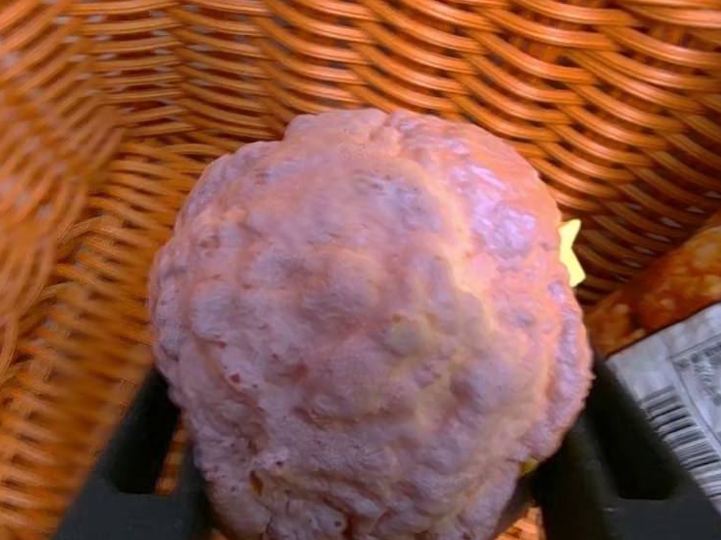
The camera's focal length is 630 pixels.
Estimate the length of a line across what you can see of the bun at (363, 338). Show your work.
Physical span ≈ 6.3 cm
Edge pixels: (155, 358), (582, 319)
Span in the image = √((582 − 155)² + (358 − 319)²) = 429 px
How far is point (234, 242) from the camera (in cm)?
8.7
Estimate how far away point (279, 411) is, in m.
0.084
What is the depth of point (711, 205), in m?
0.149
